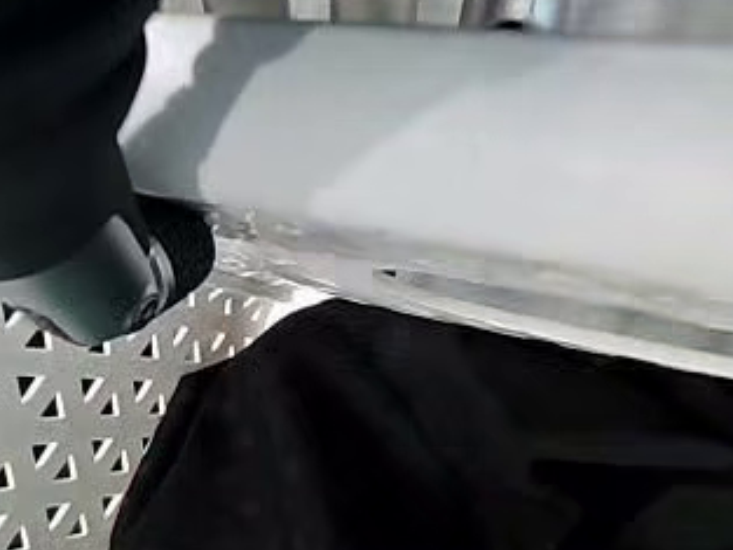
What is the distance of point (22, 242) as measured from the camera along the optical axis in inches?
2.92

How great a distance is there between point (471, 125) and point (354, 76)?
16 millimetres

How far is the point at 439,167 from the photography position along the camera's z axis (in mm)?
90

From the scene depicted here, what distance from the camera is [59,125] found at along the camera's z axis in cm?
6.4

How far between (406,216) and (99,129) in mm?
38

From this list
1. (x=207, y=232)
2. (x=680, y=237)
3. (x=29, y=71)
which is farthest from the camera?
(x=207, y=232)

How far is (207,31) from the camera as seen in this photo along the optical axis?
0.318ft

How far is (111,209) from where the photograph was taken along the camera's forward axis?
82mm

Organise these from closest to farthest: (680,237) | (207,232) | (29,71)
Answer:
(29,71) < (680,237) < (207,232)

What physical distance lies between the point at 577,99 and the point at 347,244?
0.033 metres

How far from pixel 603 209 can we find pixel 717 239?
0.45 inches

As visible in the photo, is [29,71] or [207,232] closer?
[29,71]

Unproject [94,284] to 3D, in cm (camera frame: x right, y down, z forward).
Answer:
(-3.3, 0.1, 8.8)

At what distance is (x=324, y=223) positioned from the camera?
0.096m

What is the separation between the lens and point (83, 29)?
2.32 inches

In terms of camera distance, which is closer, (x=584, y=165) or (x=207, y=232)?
(x=584, y=165)

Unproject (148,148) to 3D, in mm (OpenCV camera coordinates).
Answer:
(-29, -17, 97)

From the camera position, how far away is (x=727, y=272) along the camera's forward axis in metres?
0.081

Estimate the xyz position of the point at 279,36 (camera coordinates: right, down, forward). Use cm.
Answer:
(-1.1, -3.1, 9.6)

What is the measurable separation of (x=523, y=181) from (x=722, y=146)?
20mm

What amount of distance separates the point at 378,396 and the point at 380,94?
4.45 inches

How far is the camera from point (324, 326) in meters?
0.195
